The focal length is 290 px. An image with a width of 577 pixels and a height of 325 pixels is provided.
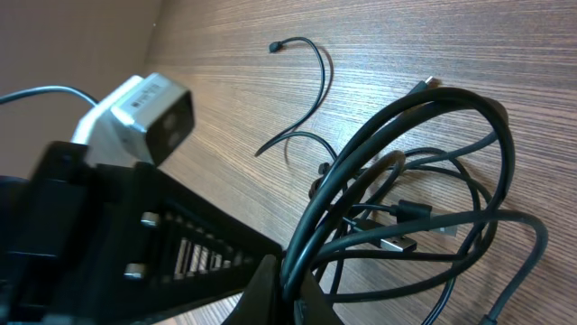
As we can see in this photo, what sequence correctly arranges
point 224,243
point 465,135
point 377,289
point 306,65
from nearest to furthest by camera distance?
point 224,243
point 465,135
point 377,289
point 306,65

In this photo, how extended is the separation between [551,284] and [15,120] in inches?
34.60

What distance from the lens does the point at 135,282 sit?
11.2 cm

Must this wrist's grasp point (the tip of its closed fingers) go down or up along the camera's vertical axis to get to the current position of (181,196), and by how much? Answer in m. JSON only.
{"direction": "up", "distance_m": 0.019}

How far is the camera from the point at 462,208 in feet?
0.63

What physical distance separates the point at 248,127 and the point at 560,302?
31.7cm

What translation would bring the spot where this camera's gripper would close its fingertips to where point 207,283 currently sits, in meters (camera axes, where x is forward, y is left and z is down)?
(0.030, 0.033, 0.018)

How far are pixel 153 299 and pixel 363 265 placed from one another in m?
0.17

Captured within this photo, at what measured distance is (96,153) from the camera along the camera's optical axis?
5.97 inches

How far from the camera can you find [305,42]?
0.33 m

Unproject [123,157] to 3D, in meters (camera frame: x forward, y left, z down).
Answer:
(0.172, 0.096, -0.003)

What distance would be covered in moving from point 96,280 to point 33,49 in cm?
73.3

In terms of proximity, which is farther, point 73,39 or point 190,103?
point 73,39

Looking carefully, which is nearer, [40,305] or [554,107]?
[40,305]

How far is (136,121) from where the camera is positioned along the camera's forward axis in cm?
15.6

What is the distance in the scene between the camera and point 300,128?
0.31 m

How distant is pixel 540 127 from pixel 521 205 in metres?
0.05

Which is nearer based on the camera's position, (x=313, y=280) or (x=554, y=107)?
(x=313, y=280)

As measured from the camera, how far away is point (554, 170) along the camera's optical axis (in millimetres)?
165

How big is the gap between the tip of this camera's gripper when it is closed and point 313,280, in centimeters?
2.3

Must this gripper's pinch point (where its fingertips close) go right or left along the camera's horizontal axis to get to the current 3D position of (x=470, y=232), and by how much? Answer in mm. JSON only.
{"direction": "right", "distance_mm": 120}

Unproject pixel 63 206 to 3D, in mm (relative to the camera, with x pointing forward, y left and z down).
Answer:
(108, 83, 17)

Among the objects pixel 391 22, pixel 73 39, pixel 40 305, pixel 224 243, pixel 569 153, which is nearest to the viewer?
pixel 40 305

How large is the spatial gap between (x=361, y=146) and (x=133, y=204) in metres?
0.10

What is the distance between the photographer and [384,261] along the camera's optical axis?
224 millimetres

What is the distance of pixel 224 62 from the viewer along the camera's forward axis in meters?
0.45

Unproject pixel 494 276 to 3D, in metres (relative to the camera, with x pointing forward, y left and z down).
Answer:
(0.175, -0.127, 0.070)
